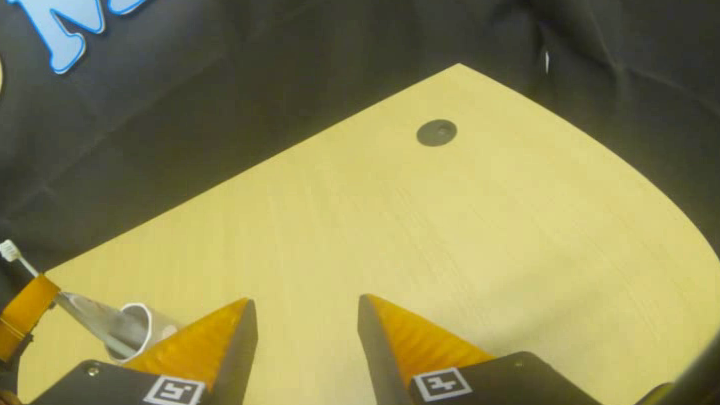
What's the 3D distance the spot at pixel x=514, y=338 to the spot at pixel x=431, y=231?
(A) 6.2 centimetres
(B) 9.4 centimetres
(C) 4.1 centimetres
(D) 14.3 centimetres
(D) 14.3 centimetres
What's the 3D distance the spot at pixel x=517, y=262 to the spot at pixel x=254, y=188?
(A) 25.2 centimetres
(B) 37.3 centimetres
(B) 37.3 centimetres
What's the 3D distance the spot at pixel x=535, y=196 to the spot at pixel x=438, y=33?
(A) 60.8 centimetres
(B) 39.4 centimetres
(B) 39.4 centimetres
